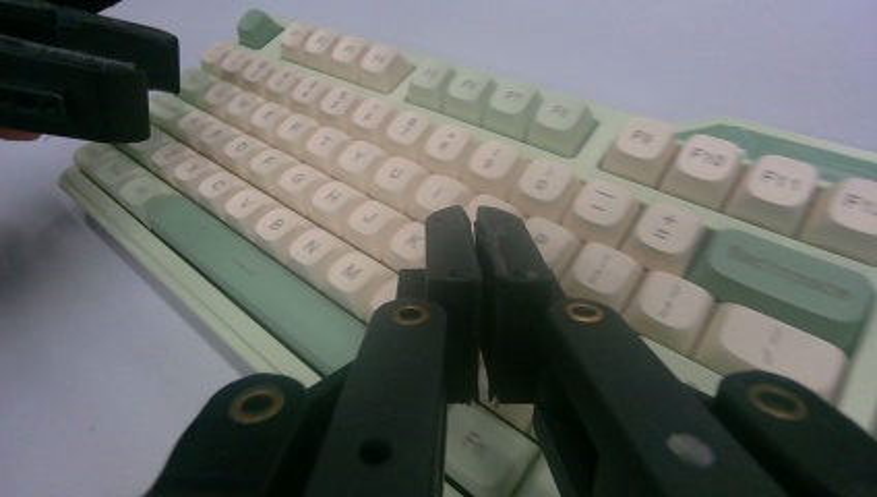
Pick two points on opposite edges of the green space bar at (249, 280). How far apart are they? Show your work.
Actual span ≈ 1.8 cm
Opposite edges: (235, 301), (268, 256)
Apparent span = √((268 - 235)² + (301 - 256)²) = 56 px
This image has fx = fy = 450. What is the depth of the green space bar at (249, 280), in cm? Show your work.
Depth = focal length · actual span / apparent span = 450 · 1.8 / 56 = 14.5 cm
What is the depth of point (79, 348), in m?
0.174
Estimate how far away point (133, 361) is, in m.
0.166
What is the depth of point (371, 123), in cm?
17.2
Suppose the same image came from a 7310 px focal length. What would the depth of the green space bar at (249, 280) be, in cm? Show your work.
Depth = focal length · actual span / apparent span = 7310 · 1.8 / 56 = 235.0 cm
